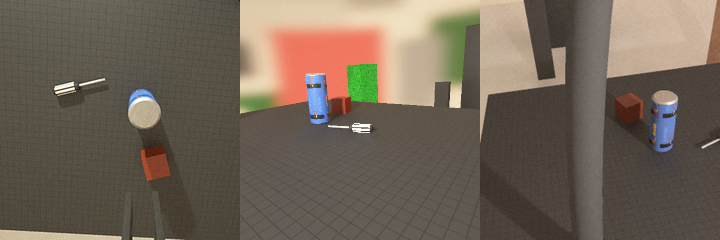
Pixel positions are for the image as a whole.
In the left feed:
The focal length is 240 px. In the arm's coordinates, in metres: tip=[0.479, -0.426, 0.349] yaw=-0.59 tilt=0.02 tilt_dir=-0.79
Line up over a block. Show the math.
Block: pixel (155, 163)
Going straight down, the gripper lands at: (136, 111)
Offset right in the picture ≈ 0.036 m
Offset up in the picture ≈ -0.126 m
Picture right, in the arm's axes = (cos(yaw), sin(yaw)) = (cos(-0.59), sin(-0.59)) = (0.831, -0.556)
Picture up, in the arm's axes = (-sin(yaw), cos(yaw)) = (0.556, 0.831)
Move = offset right × picture right + offset up × picture up = 0.036 × (0.831, -0.556) + (-0.126) × (0.556, 0.831) = (-0.040, -0.125) m
Goal = tip + move = (0.479, -0.426) + (-0.040, -0.125) = (0.439, -0.551) m
Distance to move = √((-0.040)² + (-0.125)²) = 0.131 m
Lined up before moving (within 0.02 m)? 0.131 ≥ 0.02, so no
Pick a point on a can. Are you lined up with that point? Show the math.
Can: pixel (143, 109)
Going straight down, the gripper lands at: (136, 111)
Offset right in the picture ≈ 0.012 m
Offset up in the picture ≈ 0.003 m
Picture right, in the arm's axes = (cos(yaw), sin(yaw)) = (cos(-0.59), sin(-0.59)) = (0.831, -0.556)
Picture up, in the arm's axes = (-sin(yaw), cos(yaw)) = (0.556, 0.831)
Move = offset right × picture right + offset up × picture up = 0.012 × (0.831, -0.556) + 0.003 × (0.556, 0.831) = (0.012, -0.004) m
Goal = tip + move = (0.479, -0.426) + (0.012, -0.004) = (0.491, -0.430) m
Distance to move = √(0.012² + (-0.004)²) = 0.013 m
Lined up (within 0.02 m)? 0.013 < 0.02, so yes
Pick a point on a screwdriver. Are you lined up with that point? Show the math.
Screwdriver: pixel (72, 87)
Going straight down, the gripper lands at: (136, 111)
Offset right in the picture ≈ -0.127 m
Offset up in the picture ≈ 0.032 m
Picture right, in the arm's axes = (cos(yaw), sin(yaw)) = (cos(-0.59), sin(-0.59)) = (0.831, -0.556)
Picture up, in the arm's axes = (-sin(yaw), cos(yaw)) = (0.556, 0.831)
Move = offset right × picture right + offset up × picture up = -0.127 × (0.831, -0.556) + 0.032 × (0.556, 0.831) = (-0.088, 0.097) m
Goal = tip + move = (0.479, -0.426) + (-0.088, 0.097) = (0.391, -0.329) m
Distance to move = √((-0.088)² + 0.097²) = 0.131 m
Lined up (within 0.02 m)? 0.131 ≥ 0.02, so no
